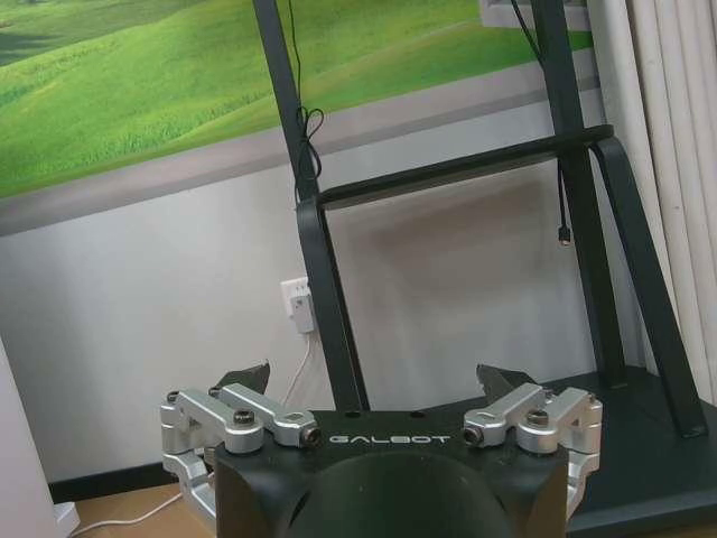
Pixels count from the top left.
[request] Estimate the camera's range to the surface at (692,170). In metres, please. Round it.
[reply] 0.80m
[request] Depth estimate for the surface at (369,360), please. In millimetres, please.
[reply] 1039mm
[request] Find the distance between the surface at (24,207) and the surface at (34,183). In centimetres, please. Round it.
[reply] 7cm
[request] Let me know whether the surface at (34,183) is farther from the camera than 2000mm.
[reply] no
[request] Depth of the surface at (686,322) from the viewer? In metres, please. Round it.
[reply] 0.83m
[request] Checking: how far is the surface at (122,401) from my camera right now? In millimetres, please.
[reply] 1090mm
